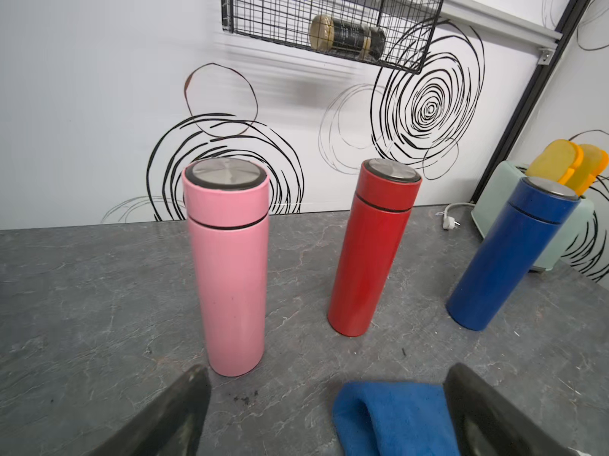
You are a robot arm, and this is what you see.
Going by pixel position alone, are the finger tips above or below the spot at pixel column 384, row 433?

above

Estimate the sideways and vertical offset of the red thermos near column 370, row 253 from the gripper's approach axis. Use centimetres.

right 4.9, down 6.1

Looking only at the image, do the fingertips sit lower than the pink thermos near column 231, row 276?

yes

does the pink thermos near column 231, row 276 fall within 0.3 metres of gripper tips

yes

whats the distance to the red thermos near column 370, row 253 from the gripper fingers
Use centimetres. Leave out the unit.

19.6

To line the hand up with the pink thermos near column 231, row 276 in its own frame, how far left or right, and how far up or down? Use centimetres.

left 7.9, down 4.1

